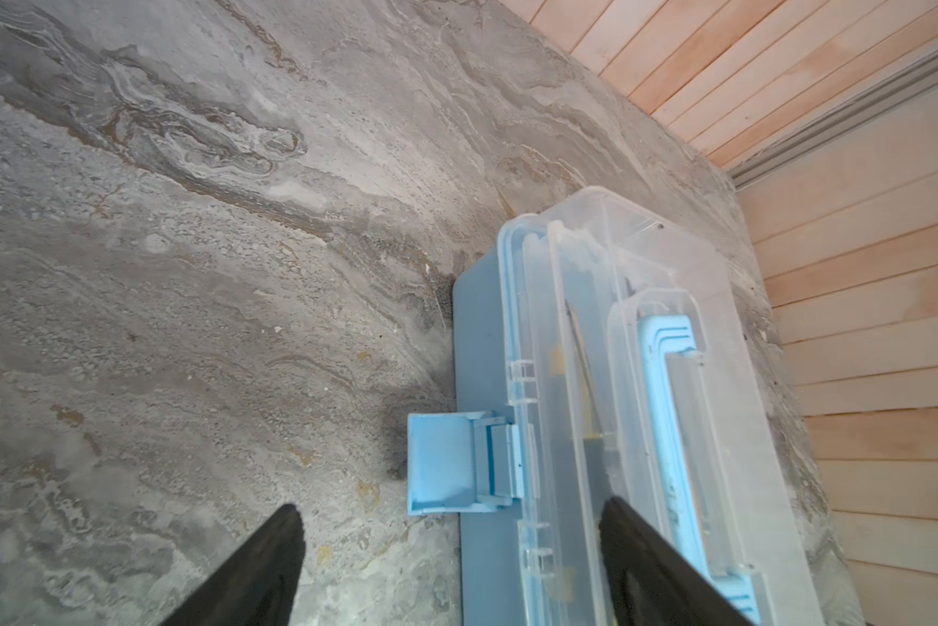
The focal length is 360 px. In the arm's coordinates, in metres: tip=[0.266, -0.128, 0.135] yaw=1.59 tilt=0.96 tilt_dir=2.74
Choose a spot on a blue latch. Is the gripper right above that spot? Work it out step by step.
Blue latch: at (443, 461)
Spot straight below the gripper: (329, 495)
Offset right in the picture ~ 0.051 m
Offset up in the picture ~ 0.015 m
Picture right, in the arm's axes = (cos(yaw), sin(yaw)) = (cos(1.59), sin(1.59)) = (-0.019, 1.000)
Picture up, in the arm's axes = (-sin(yaw), cos(yaw)) = (-1.000, -0.019)
Move = offset right * picture right + offset up * picture up = 0.051 * (-0.019, 1.000) + 0.015 * (-1.000, -0.019) = (-0.016, 0.051) m
Target = tip + move = (0.266, -0.128) + (-0.016, 0.051) = (0.250, -0.077) m
Distance to move = sqrt((-0.016)**2 + 0.051**2) = 0.053 m
Lined up (within 0.02 m)? 0.053 >= 0.02, so no
